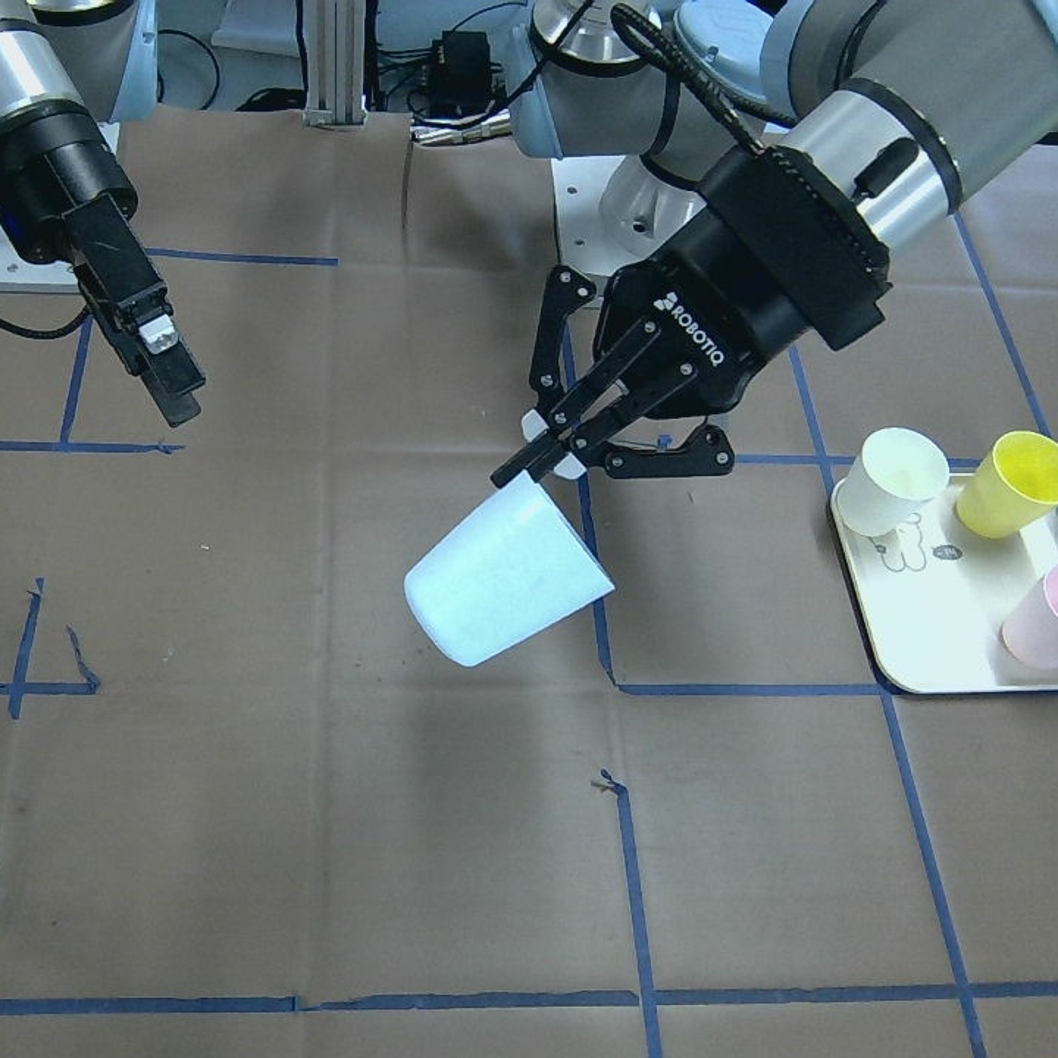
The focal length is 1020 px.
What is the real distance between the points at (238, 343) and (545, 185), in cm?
39.9
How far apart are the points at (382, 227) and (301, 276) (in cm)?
11.3
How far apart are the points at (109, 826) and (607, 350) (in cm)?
54.6
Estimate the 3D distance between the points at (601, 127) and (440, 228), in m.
0.22
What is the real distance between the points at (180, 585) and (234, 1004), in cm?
34.4
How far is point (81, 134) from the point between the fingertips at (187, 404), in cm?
15.4
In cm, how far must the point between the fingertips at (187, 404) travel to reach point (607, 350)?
24.9
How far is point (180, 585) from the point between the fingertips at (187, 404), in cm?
33.7
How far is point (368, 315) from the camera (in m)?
1.05
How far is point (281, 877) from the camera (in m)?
0.78
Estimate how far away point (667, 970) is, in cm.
75.4
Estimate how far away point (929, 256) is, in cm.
114.5
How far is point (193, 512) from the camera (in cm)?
93.2
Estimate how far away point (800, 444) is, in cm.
100.1
